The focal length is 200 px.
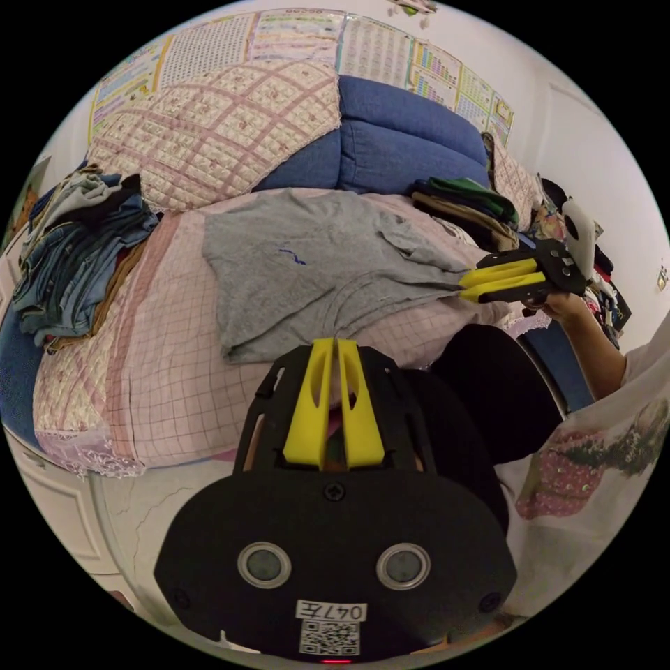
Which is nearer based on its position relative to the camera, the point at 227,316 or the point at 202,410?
the point at 202,410

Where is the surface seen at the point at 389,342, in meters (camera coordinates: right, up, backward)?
(0.111, 0.000, -0.424)

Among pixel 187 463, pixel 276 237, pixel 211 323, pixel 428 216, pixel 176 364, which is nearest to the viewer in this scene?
pixel 187 463

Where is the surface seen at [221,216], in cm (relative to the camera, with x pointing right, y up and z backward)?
(-53.4, 57.0, -68.9)

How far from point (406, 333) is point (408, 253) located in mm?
373

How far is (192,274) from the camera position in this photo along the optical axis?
479 millimetres

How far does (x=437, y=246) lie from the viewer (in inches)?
29.05

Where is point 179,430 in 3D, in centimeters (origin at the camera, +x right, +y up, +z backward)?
(-29.6, -16.3, -26.7)

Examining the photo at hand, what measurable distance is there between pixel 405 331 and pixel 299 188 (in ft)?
3.633

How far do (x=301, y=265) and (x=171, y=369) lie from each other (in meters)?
0.416

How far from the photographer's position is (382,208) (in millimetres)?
946

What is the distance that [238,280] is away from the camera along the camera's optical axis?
1.516 ft

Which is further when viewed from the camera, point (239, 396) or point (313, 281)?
point (313, 281)

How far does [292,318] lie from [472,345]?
0.453 metres

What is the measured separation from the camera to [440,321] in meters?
0.478

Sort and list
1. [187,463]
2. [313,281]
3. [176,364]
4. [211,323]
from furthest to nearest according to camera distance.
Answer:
[313,281] > [211,323] > [176,364] > [187,463]

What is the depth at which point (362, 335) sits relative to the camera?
1.376ft

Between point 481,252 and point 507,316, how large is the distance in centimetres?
43.1

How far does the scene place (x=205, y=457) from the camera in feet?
0.886

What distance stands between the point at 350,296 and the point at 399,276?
6.81 inches

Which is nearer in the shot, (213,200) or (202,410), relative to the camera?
(202,410)

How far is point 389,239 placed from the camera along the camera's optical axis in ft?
2.235

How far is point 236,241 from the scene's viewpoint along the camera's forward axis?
589mm
